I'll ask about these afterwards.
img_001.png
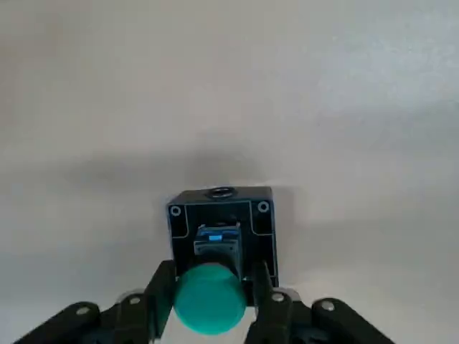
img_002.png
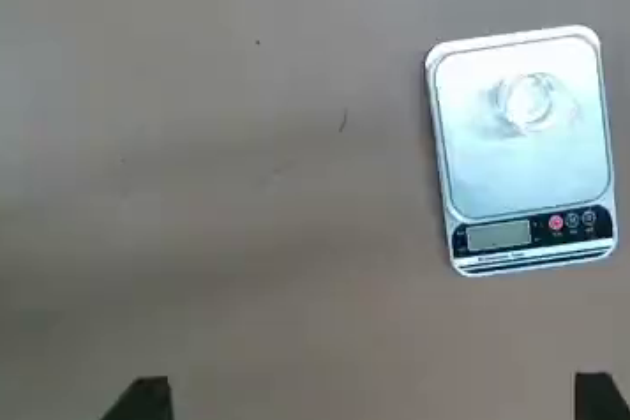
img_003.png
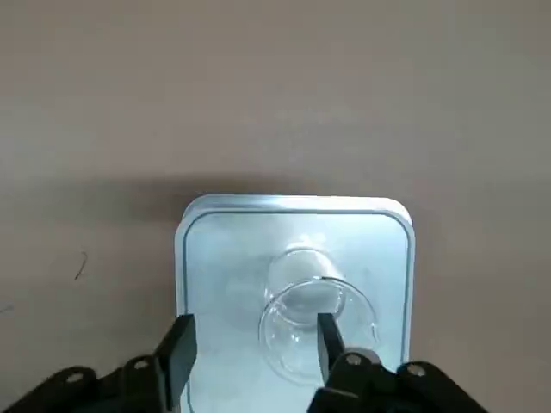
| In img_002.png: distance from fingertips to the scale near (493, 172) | 423 millimetres |
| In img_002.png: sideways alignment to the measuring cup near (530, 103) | 100 millimetres right |
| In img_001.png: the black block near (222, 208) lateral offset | 3 millimetres right |
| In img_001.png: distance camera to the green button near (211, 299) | 133 millimetres |
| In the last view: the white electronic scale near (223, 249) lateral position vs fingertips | 23 millimetres left |
